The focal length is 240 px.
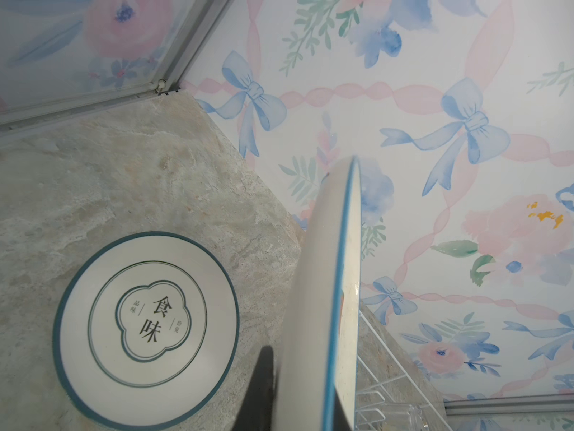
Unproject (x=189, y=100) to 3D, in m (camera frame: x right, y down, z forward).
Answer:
(-0.184, -0.201, 0.459)

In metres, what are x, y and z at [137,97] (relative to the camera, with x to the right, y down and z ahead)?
(-0.268, -0.196, 0.439)

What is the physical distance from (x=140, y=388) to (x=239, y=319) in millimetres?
121

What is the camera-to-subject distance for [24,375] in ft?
0.588

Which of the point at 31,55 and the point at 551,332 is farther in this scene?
the point at 551,332

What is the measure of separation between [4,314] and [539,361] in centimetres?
103.2

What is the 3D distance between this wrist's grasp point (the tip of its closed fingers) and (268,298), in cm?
31.1

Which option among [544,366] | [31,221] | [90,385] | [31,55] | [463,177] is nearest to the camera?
[90,385]

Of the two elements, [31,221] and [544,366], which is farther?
[544,366]

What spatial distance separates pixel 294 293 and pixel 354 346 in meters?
0.167

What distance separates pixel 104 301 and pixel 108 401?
0.264 ft

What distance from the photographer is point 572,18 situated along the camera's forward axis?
0.323m

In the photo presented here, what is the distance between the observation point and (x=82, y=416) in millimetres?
192

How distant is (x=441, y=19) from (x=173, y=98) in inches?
17.22

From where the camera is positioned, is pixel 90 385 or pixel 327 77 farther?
pixel 327 77

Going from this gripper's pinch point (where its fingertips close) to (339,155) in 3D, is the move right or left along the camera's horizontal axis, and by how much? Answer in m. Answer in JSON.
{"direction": "right", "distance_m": 0.106}

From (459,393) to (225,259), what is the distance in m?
0.908

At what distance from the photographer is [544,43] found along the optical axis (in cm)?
34.0

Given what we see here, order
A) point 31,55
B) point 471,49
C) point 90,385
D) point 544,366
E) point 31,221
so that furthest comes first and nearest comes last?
point 544,366
point 471,49
point 31,55
point 31,221
point 90,385

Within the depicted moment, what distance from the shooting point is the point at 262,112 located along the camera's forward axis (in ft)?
1.572

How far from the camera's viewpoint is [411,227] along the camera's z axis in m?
0.526

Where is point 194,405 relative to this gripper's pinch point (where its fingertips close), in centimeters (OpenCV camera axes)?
(-9.1, 12.3, 14.2)

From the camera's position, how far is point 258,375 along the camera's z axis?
0.247ft

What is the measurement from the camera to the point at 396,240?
550 millimetres

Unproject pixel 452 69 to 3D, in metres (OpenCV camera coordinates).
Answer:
(0.259, -0.213, 0.378)

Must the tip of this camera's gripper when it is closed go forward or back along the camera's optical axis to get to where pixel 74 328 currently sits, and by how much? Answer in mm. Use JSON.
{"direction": "forward", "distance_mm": 113}

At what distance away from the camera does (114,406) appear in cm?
19.9
